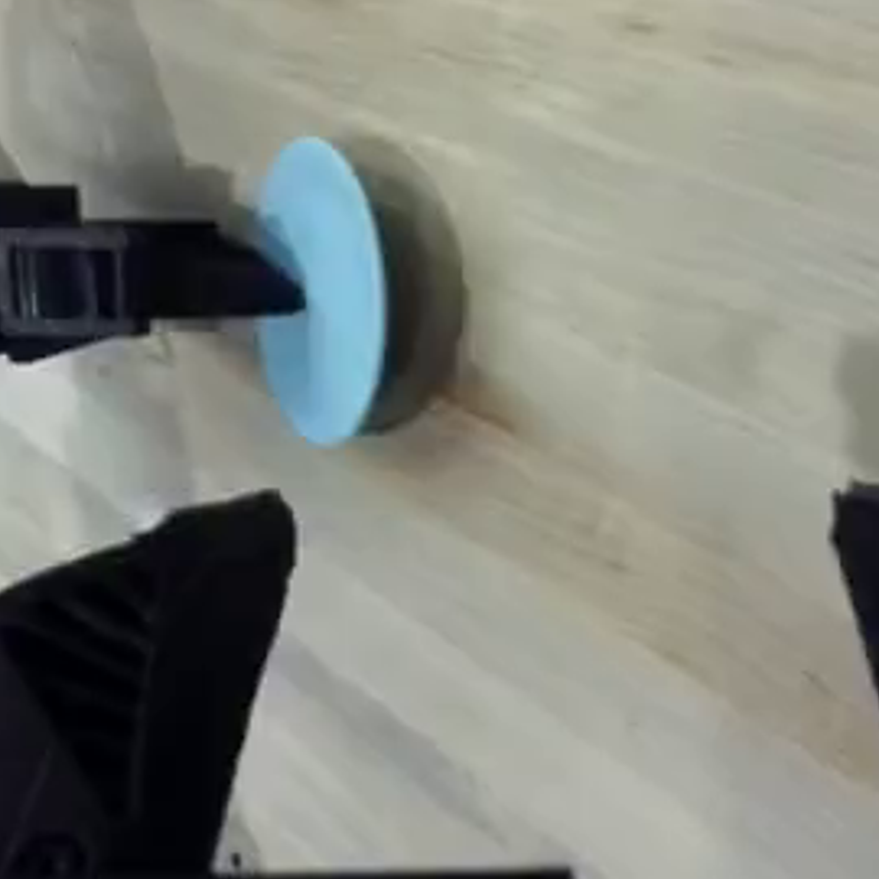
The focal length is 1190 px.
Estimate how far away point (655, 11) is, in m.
0.36
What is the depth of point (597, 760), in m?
0.42
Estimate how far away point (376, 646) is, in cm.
48.7
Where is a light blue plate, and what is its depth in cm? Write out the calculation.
Position in the image: (327, 340)
Opposite edges: (323, 141), (323, 444)
Apparent span = 444 - 141 = 303 px
Actual span ≈ 11.3 cm
Depth = focal length · actual span / apparent span = 1190 · 11.3 / 303 = 44.4 cm
